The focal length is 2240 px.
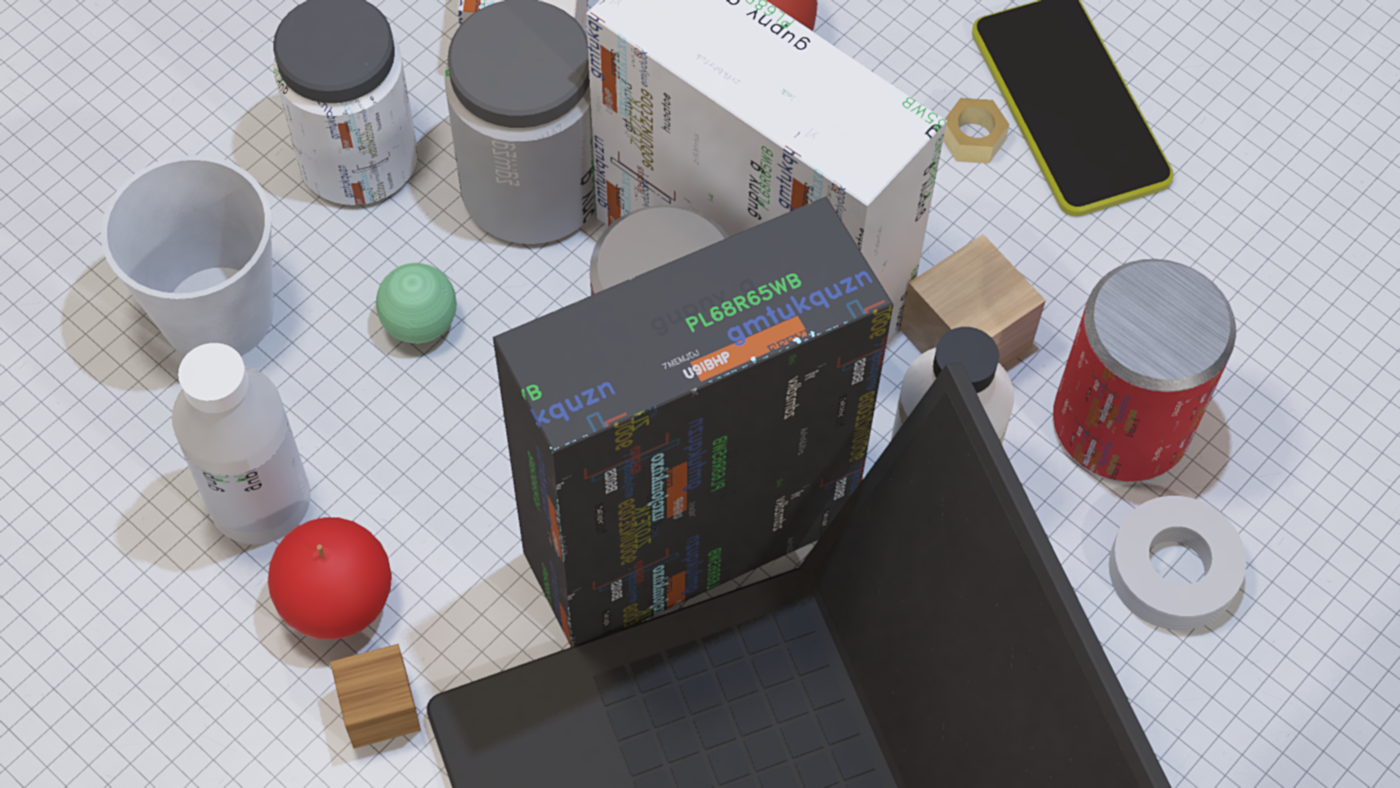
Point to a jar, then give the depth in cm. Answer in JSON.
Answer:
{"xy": [522, 120], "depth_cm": 112.6}

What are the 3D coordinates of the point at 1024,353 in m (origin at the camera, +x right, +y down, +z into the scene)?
(0.174, -0.022, 1.204)

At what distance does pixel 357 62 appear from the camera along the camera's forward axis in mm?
1150

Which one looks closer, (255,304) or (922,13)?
(255,304)

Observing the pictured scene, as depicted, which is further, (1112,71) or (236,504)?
(1112,71)

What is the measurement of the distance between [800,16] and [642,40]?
194mm

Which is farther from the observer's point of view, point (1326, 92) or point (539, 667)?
point (1326, 92)

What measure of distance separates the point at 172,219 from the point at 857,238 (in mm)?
372

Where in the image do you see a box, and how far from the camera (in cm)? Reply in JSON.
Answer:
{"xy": [692, 418], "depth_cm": 95.6}

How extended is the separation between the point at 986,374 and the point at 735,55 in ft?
0.63

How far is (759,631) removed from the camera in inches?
43.83

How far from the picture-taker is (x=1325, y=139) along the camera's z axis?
4.169ft

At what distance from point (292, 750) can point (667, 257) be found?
303mm

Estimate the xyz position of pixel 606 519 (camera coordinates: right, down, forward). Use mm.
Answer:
(-42, 56, 1002)

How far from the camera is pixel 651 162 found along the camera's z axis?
1144 mm

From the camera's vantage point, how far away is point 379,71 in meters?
1.15

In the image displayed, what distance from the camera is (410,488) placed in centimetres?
116.2

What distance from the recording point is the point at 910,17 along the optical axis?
51.45 inches

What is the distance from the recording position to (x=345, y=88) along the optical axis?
3.757ft
